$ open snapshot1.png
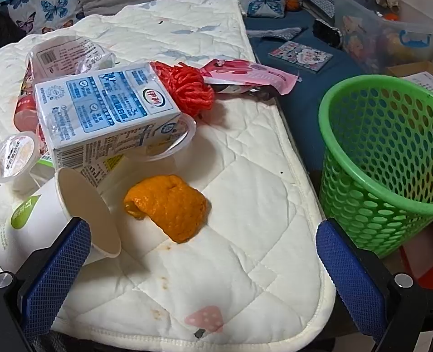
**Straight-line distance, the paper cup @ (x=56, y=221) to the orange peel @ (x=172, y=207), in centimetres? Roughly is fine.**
approximately 8 centimeters

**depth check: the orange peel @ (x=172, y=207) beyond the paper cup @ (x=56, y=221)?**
yep

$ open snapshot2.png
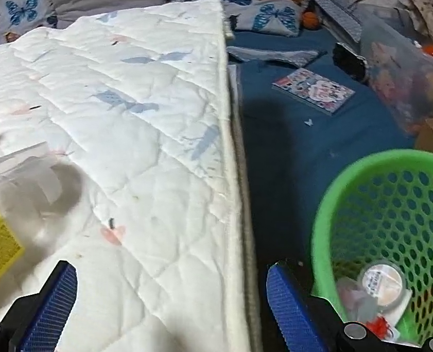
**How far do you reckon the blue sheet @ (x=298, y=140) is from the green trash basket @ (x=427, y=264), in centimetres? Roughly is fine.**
approximately 45 centimeters

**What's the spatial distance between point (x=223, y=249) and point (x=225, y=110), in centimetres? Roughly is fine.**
approximately 15 centimeters

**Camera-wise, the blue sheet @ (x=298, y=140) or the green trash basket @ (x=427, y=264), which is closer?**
the green trash basket

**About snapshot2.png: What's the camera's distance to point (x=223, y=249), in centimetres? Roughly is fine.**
approximately 19 centimeters

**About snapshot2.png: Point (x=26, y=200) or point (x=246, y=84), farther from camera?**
point (x=246, y=84)

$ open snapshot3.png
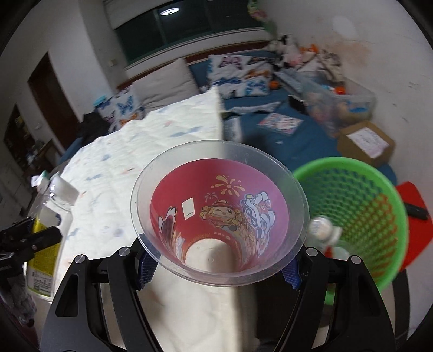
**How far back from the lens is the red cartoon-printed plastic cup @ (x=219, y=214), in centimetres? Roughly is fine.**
approximately 13 centimeters

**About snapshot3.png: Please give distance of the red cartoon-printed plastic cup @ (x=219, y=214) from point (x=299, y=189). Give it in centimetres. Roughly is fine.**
approximately 6 centimeters

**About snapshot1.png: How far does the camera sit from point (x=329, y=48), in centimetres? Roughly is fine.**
approximately 100 centimeters

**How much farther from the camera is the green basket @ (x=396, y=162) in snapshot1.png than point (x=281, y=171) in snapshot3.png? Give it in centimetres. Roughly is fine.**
37 centimeters

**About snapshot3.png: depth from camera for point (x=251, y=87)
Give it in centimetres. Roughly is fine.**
approximately 122 centimeters

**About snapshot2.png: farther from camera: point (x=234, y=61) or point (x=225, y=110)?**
point (x=234, y=61)

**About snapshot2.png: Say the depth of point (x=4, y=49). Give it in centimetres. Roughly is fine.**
approximately 49 centimeters

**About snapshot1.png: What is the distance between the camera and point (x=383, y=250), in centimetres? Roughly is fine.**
approximately 38 centimeters

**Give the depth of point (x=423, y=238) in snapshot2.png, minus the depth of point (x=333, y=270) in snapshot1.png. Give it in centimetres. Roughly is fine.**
26 centimeters

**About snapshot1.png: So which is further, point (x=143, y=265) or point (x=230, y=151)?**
point (x=230, y=151)

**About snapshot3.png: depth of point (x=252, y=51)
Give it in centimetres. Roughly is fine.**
approximately 127 centimeters

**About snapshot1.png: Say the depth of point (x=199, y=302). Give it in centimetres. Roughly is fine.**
approximately 18 centimeters

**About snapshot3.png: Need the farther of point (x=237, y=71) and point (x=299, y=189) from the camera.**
point (x=237, y=71)

